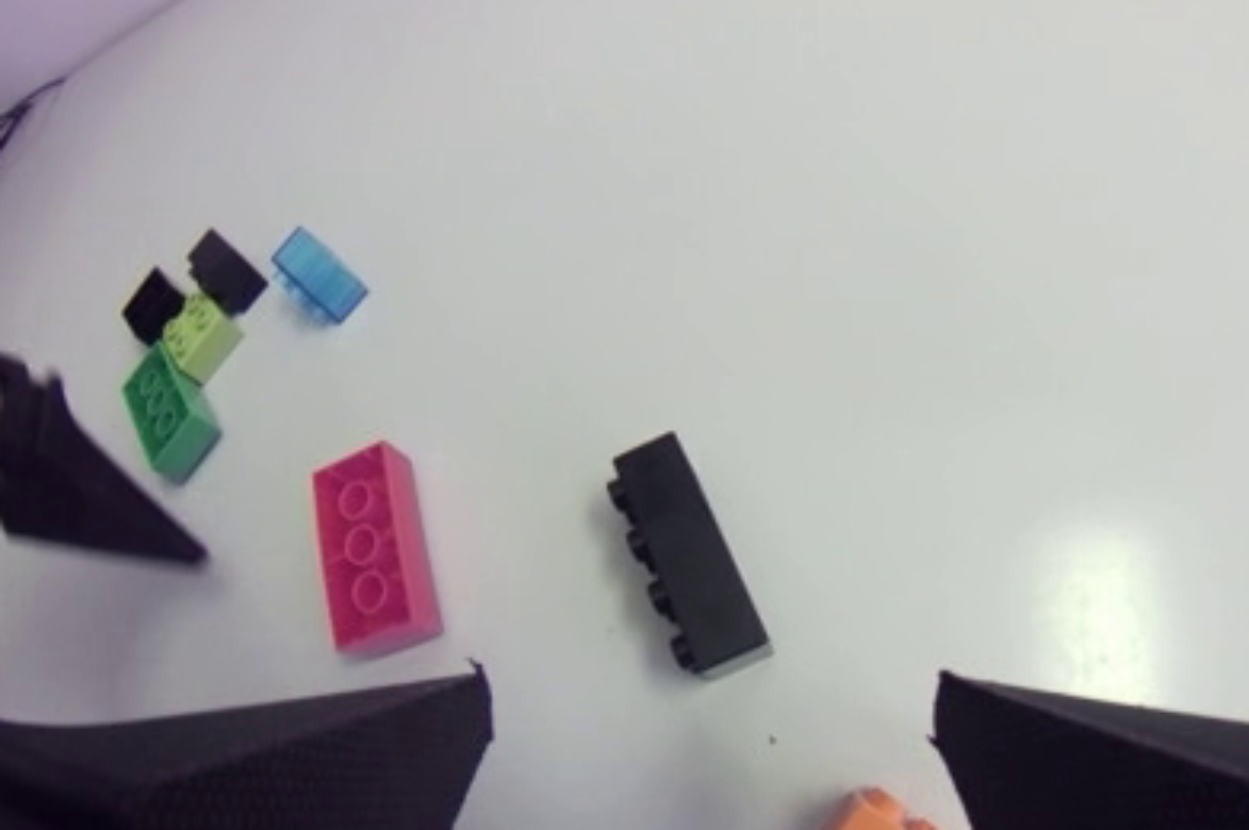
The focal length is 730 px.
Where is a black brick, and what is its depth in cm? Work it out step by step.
Position in the image: (688, 550)
Edges: (635, 449), (731, 669)
Span in the image = sqrt((731 - 635)^2 + (669 - 449)^2) = 240 px
Actual span ≈ 6.4 cm
Distance from the camera = focal length * actual span / span in the image = 730 * 6.4 / 240 = 19.5 cm
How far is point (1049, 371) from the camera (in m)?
0.221
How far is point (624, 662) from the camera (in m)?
0.211
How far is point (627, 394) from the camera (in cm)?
23.7
